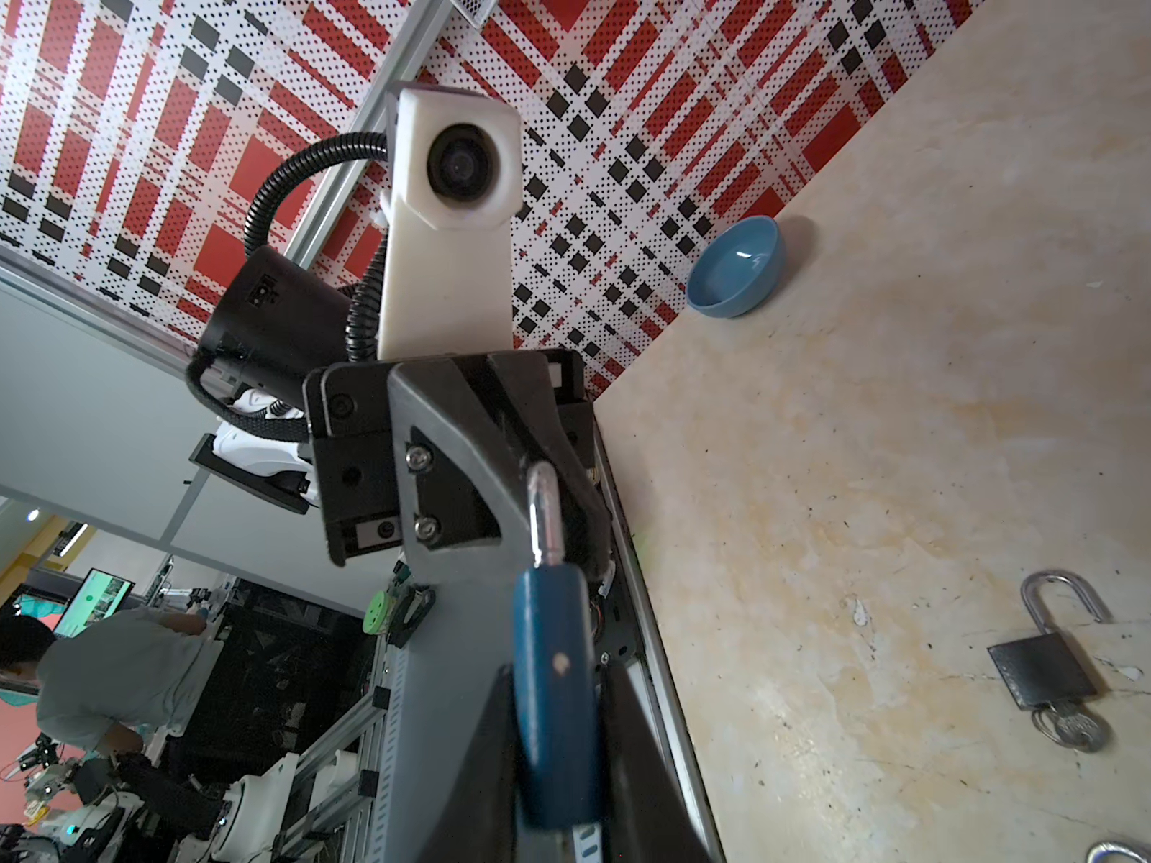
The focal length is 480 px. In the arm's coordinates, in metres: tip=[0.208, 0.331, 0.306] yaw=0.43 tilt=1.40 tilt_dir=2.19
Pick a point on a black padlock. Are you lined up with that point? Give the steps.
Black padlock: pixel (1047, 674)
Where the gripper would land if it went straight down: (545, 698)
Offset right in the image ≈ 0.065 m
Offset up in the image ≈ 0.064 m
Image right, in the arm's axes = (cos(yaw), sin(yaw)) = (cos(0.43), sin(0.43)) = (0.909, 0.417)
Image up, in the arm's axes = (-sin(yaw), cos(yaw)) = (-0.417, 0.909)
Move = offset right * image right + offset up * image up = 0.065 * (0.909, 0.417) + 0.064 * (-0.417, 0.909) = (0.032, 0.085) m
Goal = tip + move = (0.208, 0.331) + (0.032, 0.085) = (0.240, 0.416) m
Length of the move = sqrt(0.032^2 + 0.085^2) = 0.091 m
Lined up (within 0.02 m)? 0.091 >= 0.02, so no
